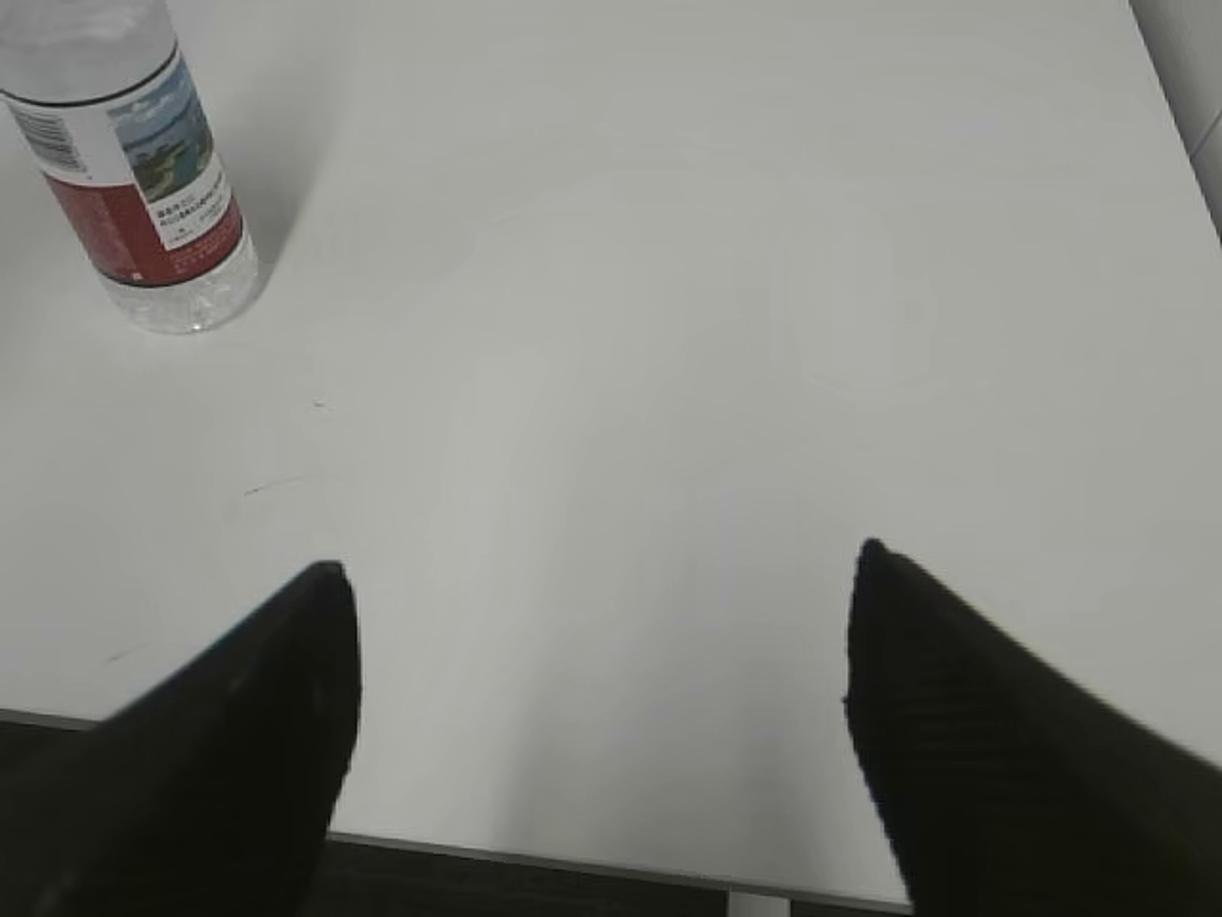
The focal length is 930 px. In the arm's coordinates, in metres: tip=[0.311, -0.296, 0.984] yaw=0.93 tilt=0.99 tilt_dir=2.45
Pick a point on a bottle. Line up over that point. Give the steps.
Bottle: at (144, 180)
Spot straight below the gripper: (540, 860)
Error right in the picture ≈ -0.155 m
Error up in the picture ≈ 0.225 m
Picture right, in the arm's axes = (cos(yaw), sin(yaw)) = (cos(0.93), sin(0.93)) = (0.598, 0.802)
Picture up, in the arm's axes = (-sin(yaw), cos(yaw)) = (-0.802, 0.598)
Move = error right × picture right + error up × picture up = -0.155 × (0.598, 0.802) + 0.225 × (-0.802, 0.598) = (-0.273, 0.010) m
New position = tip + move = (0.311, -0.296) + (-0.273, 0.010) = (0.038, -0.286) m
Length of the move = √((-0.273)² + 0.010²) = 0.273 m
Lined up already (within 0.02 m)? 0.273 ≥ 0.02, so no
